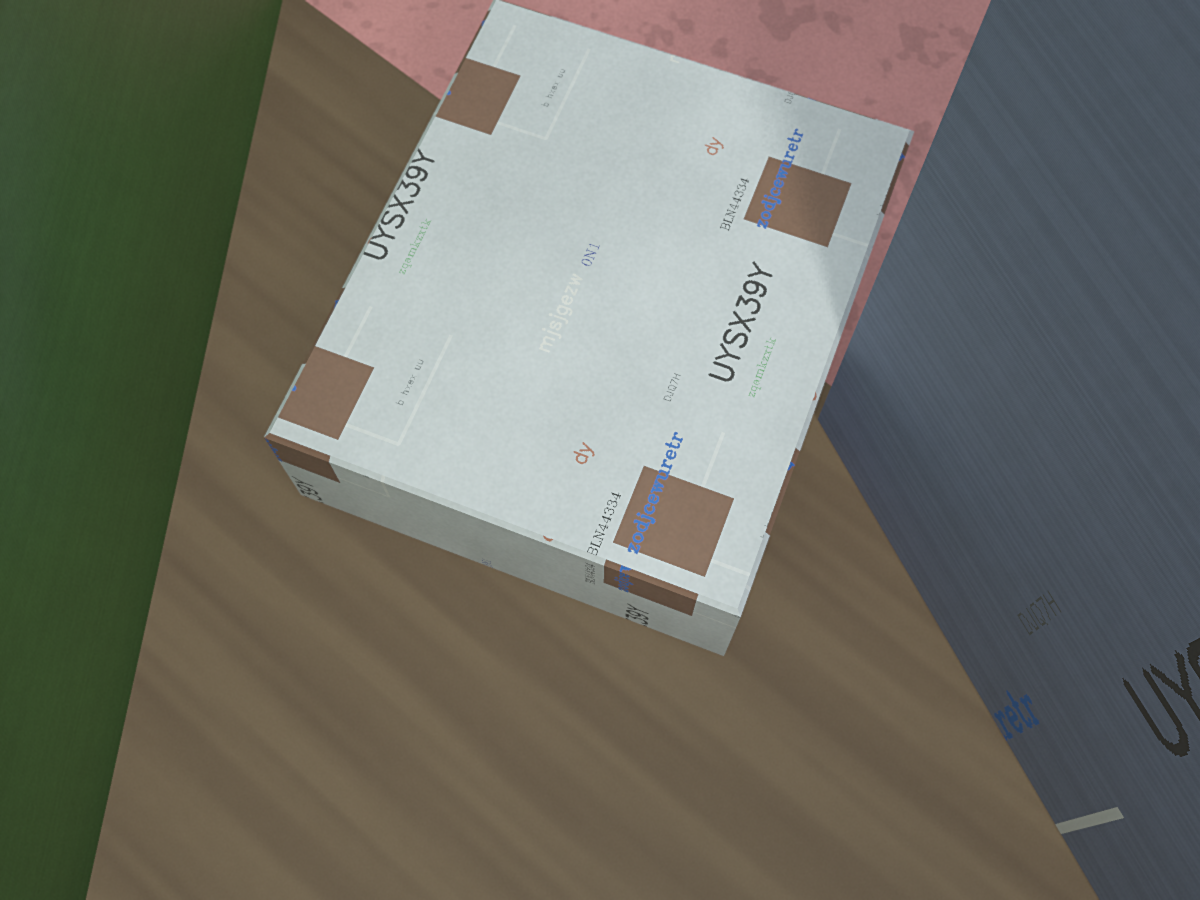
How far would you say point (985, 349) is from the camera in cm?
15.4

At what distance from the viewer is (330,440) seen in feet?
0.625

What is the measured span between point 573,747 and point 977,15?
164mm

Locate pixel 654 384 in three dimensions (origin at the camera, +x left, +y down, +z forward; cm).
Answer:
(-0.8, -1.0, 19.4)

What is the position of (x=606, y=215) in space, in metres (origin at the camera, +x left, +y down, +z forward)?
(-0.001, -0.038, 0.205)

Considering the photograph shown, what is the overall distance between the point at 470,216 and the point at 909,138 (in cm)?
7.3

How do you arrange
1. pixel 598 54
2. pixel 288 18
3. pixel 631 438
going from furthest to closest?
pixel 288 18 → pixel 598 54 → pixel 631 438

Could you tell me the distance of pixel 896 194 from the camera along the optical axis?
239 mm

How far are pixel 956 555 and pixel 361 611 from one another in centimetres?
9.5

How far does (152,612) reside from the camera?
0.209 m

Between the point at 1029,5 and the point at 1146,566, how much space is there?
0.202ft

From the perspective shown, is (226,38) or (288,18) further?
(288,18)

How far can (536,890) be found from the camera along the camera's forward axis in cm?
19.3

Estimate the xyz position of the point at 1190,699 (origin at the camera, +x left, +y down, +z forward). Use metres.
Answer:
(-0.066, 0.028, 0.143)

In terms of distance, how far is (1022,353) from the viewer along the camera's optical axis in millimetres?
146

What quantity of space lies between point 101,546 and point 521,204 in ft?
0.272

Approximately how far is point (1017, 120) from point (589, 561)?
0.286 feet

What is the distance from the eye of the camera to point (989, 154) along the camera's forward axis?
0.135 m

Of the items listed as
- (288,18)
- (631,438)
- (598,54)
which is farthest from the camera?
(288,18)

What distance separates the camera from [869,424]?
0.199 m

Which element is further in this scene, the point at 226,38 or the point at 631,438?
the point at 226,38

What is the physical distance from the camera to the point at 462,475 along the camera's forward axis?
0.189 m
